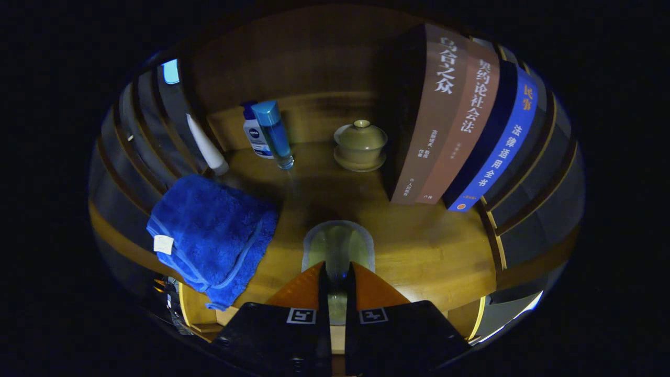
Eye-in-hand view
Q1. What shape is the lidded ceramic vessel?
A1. It is a rounded bowl shape with a domed lid and a small knob on top.

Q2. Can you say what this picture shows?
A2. A fisheye view shows a gripper with orange-and-black fingers at a clear cup on a wooden surface, with a blue towel, bottles, a lidded pot and upright books around it.

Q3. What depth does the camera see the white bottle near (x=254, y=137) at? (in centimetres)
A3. About 25.5 cm.

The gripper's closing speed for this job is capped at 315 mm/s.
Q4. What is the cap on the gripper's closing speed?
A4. The closing speed is capped at 315 mm/s.

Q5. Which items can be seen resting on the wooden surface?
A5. Books, a towel, bottles, a white tube, a lidded pot and a clear cup

